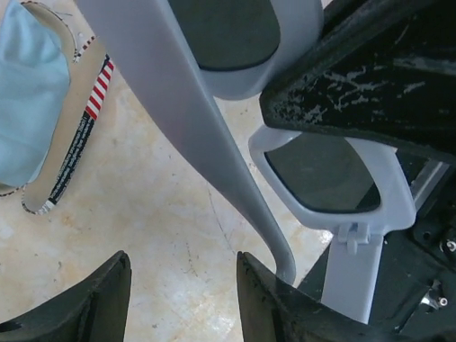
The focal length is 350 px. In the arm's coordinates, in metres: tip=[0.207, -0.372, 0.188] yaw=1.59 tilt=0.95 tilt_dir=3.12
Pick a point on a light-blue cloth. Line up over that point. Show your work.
Light-blue cloth: pixel (22, 87)
Going straight down, the gripper lands at: (176, 252)
Error right in the image ≈ -0.123 m
Error up in the image ≈ 0.131 m
Image right, in the arm's axes = (cos(yaw), sin(yaw)) = (cos(1.59), sin(1.59)) = (-0.019, 1.000)
Image up, in the arm's axes = (-sin(yaw), cos(yaw)) = (-1.000, -0.019)
Move = error right × image right + error up × image up = -0.123 × (-0.019, 1.000) + 0.131 × (-1.000, -0.019) = (-0.129, -0.125) m
Goal = tip + move = (0.207, -0.372) + (-0.129, -0.125) = (0.078, -0.497) m
Length of the move = √((-0.129)² + (-0.125)²) = 0.180 m
Lined up before moving (within 0.02 m)? 0.180 ≥ 0.02, so no
